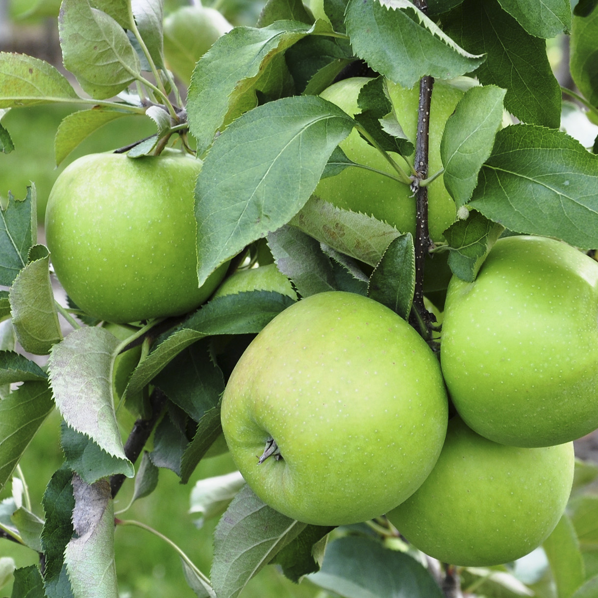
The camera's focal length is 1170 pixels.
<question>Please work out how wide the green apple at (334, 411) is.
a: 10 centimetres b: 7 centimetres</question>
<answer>b: 7 centimetres</answer>
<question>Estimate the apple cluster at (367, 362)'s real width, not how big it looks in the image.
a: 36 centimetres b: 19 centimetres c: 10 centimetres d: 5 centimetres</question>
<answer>b: 19 centimetres</answer>
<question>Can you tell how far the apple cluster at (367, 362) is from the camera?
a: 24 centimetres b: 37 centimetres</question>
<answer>b: 37 centimetres</answer>
